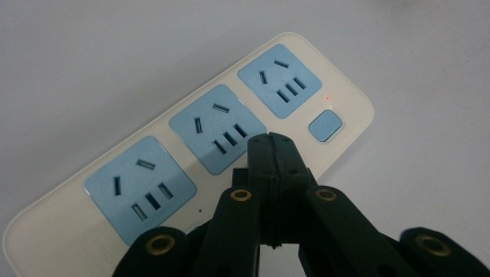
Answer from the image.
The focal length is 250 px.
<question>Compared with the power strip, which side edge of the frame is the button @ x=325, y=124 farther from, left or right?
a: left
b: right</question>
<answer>a: left</answer>
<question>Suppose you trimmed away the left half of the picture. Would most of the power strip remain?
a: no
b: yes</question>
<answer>a: no</answer>
